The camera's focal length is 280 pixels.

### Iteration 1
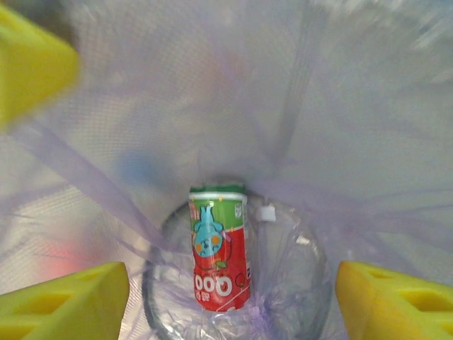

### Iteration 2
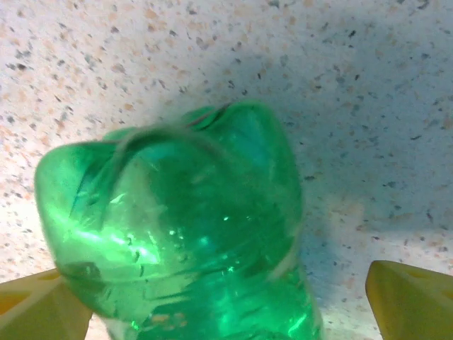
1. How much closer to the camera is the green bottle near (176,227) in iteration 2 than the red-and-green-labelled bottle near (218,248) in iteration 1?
205 millimetres
